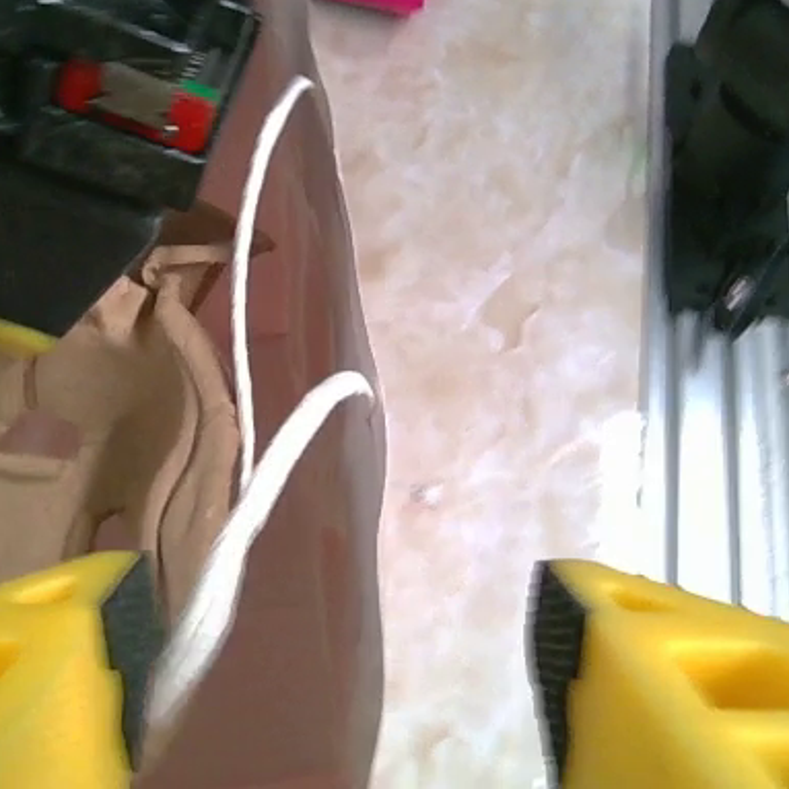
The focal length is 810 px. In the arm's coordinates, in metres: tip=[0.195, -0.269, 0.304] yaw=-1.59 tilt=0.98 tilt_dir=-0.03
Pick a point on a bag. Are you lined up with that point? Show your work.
Bag: pixel (15, 468)
Spot straight below the gripper: (327, 722)
Gap right in the picture ≈ -0.071 m
Gap up in the picture ≈ 0.040 m
Picture right, in the arm's axes = (cos(yaw), sin(yaw)) = (cos(-1.59), sin(-1.59)) = (-0.019, -1.000)
Picture up, in the arm's axes = (-sin(yaw), cos(yaw)) = (1.000, -0.019)
Move = gap right * picture right + gap up * picture up = -0.071 * (-0.019, -1.000) + 0.040 * (1.000, -0.019) = (0.041, 0.070) m
Goal = tip + move = (0.195, -0.269) + (0.041, 0.070) = (0.236, -0.199) m
Length of the move = sqrt(0.041^2 + 0.070^2) = 0.081 m
Lined up (within 0.02 m)? 0.081 >= 0.02, so no
